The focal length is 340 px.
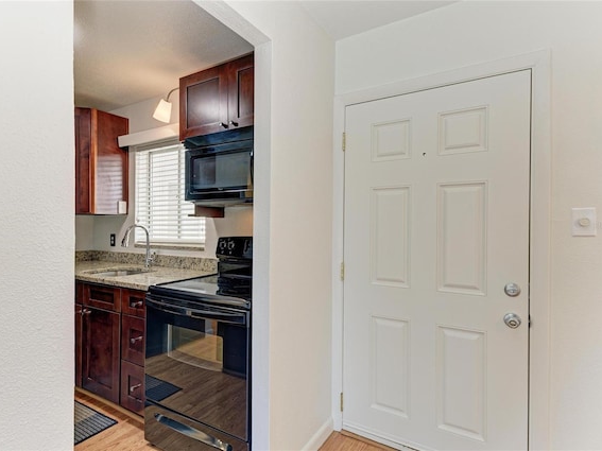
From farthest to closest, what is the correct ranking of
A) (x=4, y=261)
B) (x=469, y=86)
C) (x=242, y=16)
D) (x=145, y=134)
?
(x=145, y=134) > (x=469, y=86) > (x=242, y=16) > (x=4, y=261)

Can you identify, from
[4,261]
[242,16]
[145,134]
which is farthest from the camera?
[145,134]

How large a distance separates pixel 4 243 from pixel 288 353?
128cm

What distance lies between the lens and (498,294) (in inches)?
65.0

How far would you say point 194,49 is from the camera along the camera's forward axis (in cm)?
208

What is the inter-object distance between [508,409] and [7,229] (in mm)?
2045

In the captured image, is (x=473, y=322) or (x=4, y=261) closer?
(x=4, y=261)

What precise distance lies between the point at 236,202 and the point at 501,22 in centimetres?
167

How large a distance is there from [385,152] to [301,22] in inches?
32.3

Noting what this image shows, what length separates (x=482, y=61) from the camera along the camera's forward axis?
5.50 feet

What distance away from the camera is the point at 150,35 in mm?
1921

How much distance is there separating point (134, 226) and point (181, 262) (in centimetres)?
49

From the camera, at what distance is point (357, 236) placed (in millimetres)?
2028

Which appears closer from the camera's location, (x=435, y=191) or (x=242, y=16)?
(x=242, y=16)

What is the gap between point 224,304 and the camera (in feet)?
5.46

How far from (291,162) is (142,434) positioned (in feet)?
6.20

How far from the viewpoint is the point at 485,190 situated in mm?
1675

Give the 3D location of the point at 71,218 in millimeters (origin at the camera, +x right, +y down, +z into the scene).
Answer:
(-546, -18, 785)

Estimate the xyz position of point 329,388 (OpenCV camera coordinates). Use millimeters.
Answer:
(175, 1006, 2072)

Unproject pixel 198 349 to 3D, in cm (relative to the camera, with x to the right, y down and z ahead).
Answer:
(-55, 66, 177)

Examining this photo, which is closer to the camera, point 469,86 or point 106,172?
point 469,86

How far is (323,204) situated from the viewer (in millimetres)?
1993

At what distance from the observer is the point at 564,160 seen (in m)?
1.51
